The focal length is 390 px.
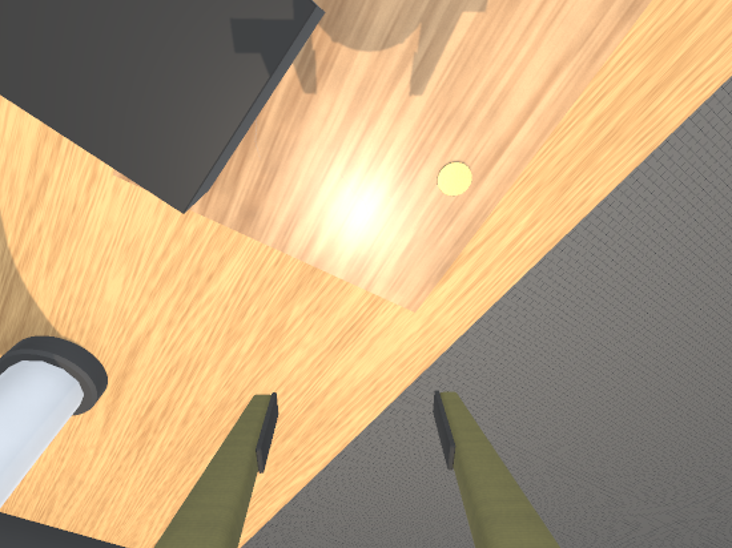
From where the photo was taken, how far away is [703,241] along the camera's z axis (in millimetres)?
1066

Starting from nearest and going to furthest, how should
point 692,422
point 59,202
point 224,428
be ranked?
point 59,202 < point 224,428 < point 692,422

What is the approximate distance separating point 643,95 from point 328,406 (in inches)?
14.95

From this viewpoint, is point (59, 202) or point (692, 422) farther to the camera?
point (692, 422)

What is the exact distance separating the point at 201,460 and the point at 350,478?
1.327 metres

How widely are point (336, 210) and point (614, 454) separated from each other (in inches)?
69.96

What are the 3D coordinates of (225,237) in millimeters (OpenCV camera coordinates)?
(-114, -30, 311)

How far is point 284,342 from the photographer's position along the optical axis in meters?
0.369

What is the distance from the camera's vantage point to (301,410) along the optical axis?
41.8 centimetres

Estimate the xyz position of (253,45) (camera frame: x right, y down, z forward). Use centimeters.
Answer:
(-5.9, -11.9, 19.9)

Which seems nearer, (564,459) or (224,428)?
(224,428)

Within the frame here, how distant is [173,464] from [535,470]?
157.3 cm

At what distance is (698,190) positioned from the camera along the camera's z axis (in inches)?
39.03

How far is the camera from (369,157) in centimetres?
27.8

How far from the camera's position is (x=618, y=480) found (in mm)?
1645

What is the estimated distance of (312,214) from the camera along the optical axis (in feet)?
0.985

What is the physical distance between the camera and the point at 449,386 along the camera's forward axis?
4.430 feet
